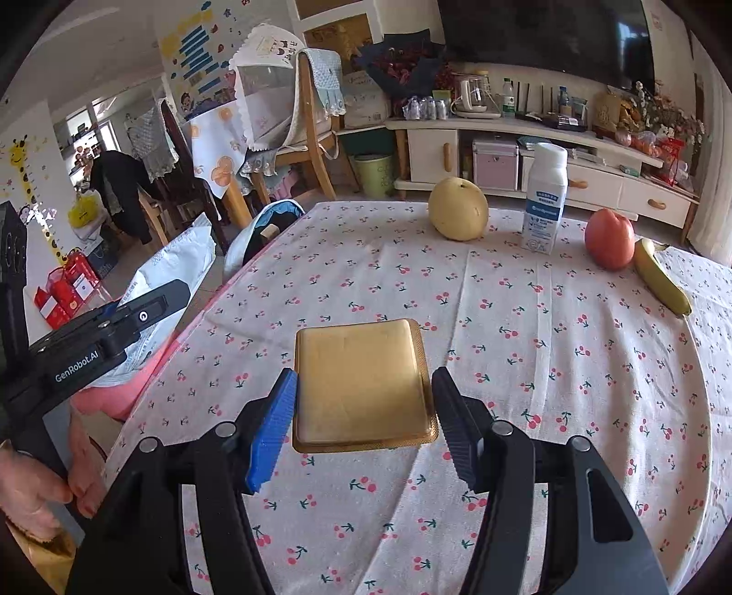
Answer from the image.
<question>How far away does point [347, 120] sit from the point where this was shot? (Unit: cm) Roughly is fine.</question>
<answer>131 centimeters</answer>
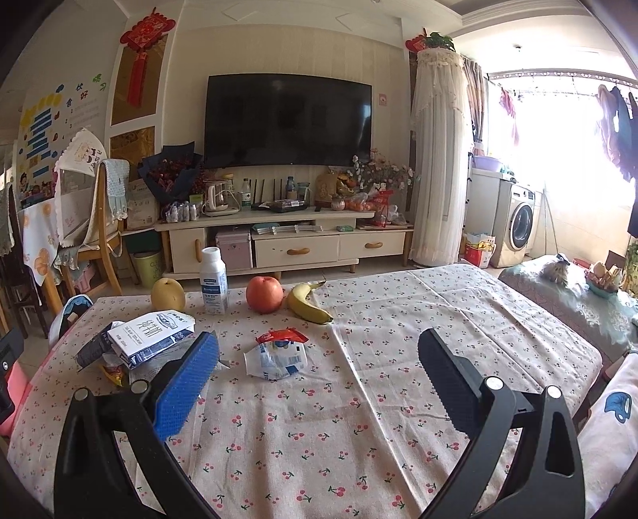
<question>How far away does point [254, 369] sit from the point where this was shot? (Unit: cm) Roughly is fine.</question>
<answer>33 centimeters</answer>
